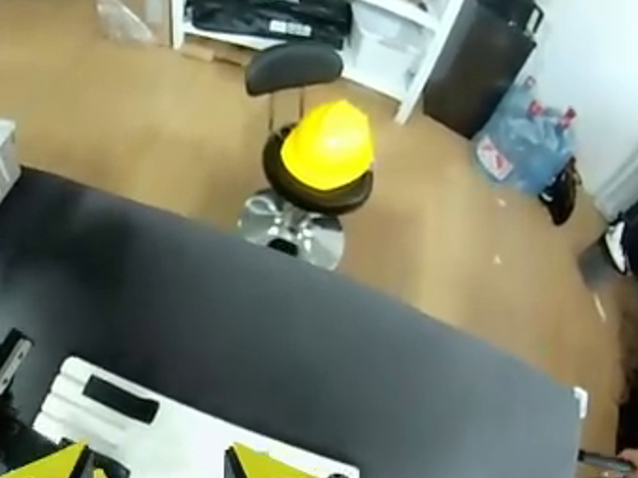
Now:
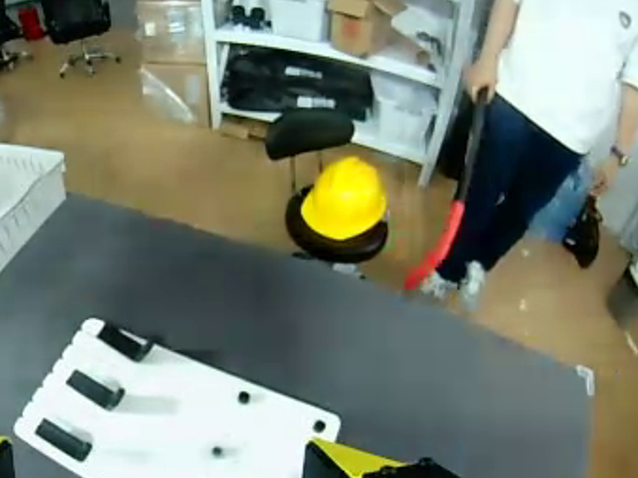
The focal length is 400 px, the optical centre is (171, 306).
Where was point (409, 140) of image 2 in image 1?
[390, 75]
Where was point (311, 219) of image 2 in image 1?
[292, 165]
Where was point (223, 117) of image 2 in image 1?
[185, 37]
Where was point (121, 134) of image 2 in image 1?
[73, 56]
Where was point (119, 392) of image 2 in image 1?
[122, 462]
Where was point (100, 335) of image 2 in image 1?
[88, 390]
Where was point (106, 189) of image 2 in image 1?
[58, 122]
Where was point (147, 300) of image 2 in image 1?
[133, 325]
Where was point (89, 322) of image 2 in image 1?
[71, 363]
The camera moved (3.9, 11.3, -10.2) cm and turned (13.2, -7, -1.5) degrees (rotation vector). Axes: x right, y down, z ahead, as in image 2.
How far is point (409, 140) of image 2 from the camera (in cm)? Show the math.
In image 1: (390, 75)
Lens distortion: too large to triangulate
Estimated depth ≈ 154.0 cm
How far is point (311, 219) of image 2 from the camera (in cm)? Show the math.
In image 1: (292, 165)
Lens distortion: too large to triangulate
Estimated depth ≈ 106.0 cm
